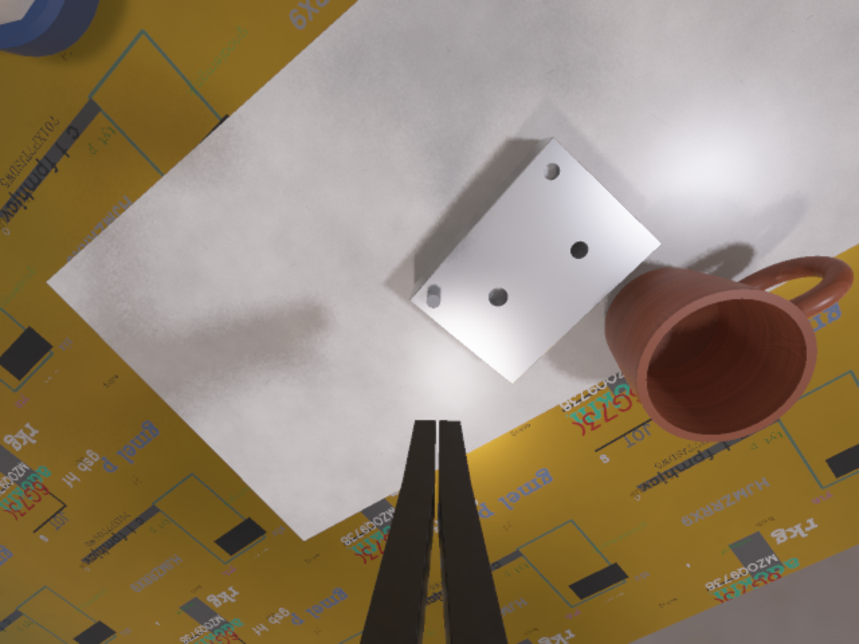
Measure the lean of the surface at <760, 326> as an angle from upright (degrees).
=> 5
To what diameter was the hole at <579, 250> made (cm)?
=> 0.8
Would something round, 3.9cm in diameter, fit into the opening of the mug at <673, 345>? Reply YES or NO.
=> YES.
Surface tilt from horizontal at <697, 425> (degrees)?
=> 87
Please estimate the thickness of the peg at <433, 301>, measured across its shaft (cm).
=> 0.7
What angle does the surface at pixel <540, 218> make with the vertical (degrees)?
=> 90
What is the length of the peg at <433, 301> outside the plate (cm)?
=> 0.6
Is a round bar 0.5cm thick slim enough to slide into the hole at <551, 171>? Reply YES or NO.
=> YES.
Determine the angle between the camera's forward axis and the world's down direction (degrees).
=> 21
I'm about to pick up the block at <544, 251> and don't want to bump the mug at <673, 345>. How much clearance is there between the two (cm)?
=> 1.4
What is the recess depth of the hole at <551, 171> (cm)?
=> 0.7
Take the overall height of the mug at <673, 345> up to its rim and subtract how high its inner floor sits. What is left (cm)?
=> 5.7
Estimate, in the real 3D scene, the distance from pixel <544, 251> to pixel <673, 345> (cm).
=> 10.4
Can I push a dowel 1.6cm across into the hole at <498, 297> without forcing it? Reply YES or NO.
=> NO.
